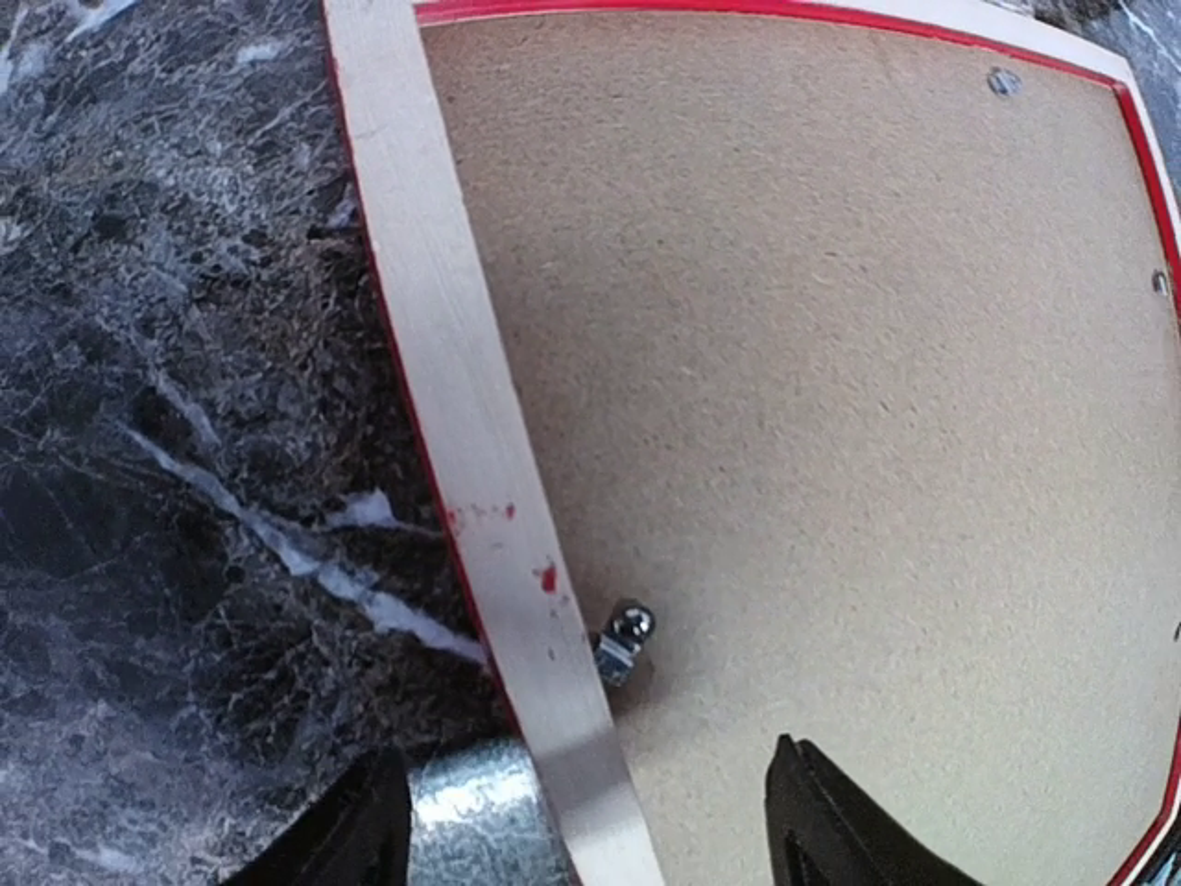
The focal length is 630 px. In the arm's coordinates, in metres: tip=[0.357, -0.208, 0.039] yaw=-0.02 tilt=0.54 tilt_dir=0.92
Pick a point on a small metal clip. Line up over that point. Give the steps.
Small metal clip: pixel (624, 637)
Going straight down, the gripper lands at: (559, 741)
Offset right in the image ~ 0.015 m
Offset up in the image ~ 0.018 m
Image right, in the arm's axes = (cos(yaw), sin(yaw)) = (cos(-0.02), sin(-0.02)) = (1.000, -0.020)
Image up, in the arm's axes = (-sin(yaw), cos(yaw)) = (0.020, 1.000)
Move = offset right * image right + offset up * image up = 0.015 * (1.000, -0.020) + 0.018 * (0.020, 1.000) = (0.015, 0.018) m
Target = tip + move = (0.357, -0.208) + (0.015, 0.018) = (0.372, -0.190) m
Distance to move = sqrt(0.015**2 + 0.018**2) = 0.023 m
Lined up to begin with (within 0.02 m)? 0.023 >= 0.02, so no
